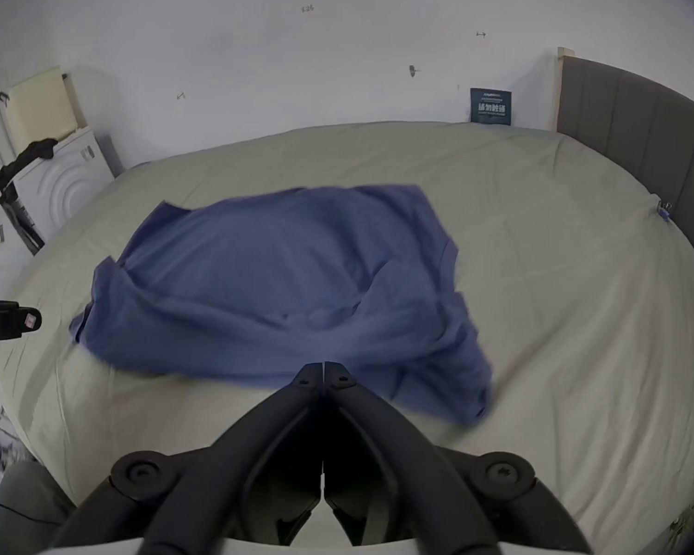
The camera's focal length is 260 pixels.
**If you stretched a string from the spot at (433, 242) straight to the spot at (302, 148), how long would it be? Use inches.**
The straight-line distance between the spot at (433, 242) and the spot at (302, 148) is 21.4 in.

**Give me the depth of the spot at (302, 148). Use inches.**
The spot at (302, 148) is at a depth of 26.5 in.

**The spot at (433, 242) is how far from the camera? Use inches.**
The range from the camera to the spot at (433, 242) is 11.8 in.

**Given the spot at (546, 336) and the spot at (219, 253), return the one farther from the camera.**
Out of the spot at (546, 336) and the spot at (219, 253), the one further from the camera is the spot at (219, 253).

